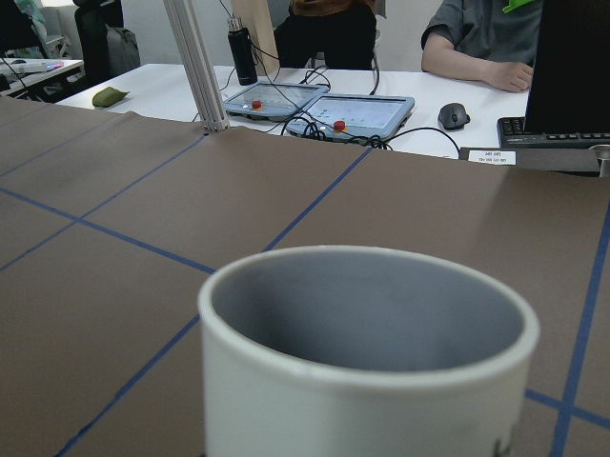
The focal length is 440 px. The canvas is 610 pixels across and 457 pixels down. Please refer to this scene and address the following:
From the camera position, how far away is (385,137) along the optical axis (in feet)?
3.436

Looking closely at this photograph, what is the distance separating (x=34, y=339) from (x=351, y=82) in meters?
1.198

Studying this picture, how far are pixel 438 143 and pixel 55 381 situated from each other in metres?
0.877

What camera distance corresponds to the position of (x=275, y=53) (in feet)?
5.542

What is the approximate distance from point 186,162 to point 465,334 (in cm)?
87.3

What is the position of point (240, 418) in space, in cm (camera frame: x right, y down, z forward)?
(-1.4, 4.1, 9.5)

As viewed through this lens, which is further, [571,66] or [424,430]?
[571,66]

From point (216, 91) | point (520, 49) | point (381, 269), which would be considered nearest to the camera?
point (381, 269)

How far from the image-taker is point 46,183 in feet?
3.170

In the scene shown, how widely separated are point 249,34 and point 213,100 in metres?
0.721

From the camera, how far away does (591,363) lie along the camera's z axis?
0.420 m

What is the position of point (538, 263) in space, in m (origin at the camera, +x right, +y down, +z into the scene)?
(0.282, 0.044, 0.535)

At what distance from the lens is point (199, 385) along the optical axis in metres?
0.474

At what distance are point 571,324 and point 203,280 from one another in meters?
0.449

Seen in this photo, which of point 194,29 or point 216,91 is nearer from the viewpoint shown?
point 194,29

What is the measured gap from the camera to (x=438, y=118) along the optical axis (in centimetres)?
111.3

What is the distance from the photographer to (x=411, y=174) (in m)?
0.746

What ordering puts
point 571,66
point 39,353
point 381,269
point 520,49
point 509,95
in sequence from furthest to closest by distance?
point 520,49 > point 509,95 > point 571,66 > point 39,353 > point 381,269

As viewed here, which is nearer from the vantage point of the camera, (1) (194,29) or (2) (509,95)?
(1) (194,29)

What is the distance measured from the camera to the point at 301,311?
0.150 metres

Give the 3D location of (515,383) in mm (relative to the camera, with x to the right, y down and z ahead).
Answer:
(46, 35, 98)

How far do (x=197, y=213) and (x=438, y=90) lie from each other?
855 mm

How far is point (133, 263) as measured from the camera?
2.207ft
